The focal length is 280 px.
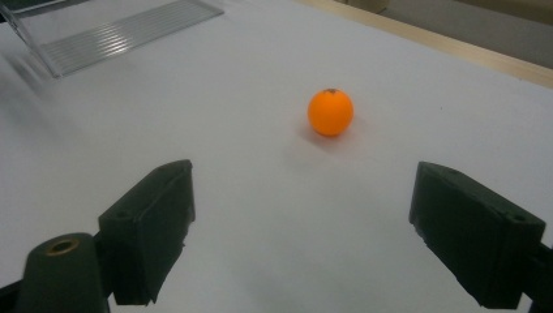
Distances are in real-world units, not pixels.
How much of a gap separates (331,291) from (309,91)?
20.2cm

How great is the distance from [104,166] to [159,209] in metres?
0.203

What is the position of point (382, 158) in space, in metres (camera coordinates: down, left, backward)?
(0.001, -0.093, -0.245)

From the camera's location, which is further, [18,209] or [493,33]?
[493,33]

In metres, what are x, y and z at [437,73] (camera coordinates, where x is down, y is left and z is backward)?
(-0.098, -0.190, -0.329)

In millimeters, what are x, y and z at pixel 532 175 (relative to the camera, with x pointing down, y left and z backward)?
(15, -215, -234)

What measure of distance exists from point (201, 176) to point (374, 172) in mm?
143

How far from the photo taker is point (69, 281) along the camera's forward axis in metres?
0.051

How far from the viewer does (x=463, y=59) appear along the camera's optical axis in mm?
351

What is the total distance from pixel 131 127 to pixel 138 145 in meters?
0.028

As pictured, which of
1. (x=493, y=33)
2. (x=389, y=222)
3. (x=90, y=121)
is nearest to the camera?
(x=389, y=222)

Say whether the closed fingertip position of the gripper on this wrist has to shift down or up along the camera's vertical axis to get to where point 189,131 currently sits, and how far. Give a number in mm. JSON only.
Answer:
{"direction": "up", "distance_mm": 33}

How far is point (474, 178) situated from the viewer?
0.762ft

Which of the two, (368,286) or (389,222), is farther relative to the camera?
(389,222)

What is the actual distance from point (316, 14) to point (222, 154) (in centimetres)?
30.8

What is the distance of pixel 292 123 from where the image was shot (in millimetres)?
274

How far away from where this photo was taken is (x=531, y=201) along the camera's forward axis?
0.716ft

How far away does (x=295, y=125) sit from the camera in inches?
10.69

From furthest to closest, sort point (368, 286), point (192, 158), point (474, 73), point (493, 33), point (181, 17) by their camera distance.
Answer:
point (493, 33) → point (181, 17) → point (474, 73) → point (192, 158) → point (368, 286)

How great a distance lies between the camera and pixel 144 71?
0.333m

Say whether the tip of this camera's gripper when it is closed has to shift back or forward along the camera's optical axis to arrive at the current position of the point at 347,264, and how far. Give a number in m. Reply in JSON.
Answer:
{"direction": "forward", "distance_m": 0.074}

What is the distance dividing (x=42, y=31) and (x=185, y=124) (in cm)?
28.5

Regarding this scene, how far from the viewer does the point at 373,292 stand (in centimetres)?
17.5

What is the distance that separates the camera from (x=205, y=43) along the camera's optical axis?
0.375 meters

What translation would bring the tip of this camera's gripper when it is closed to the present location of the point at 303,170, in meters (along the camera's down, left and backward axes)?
(0.002, -0.014, -0.125)

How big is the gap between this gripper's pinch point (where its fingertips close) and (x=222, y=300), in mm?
107
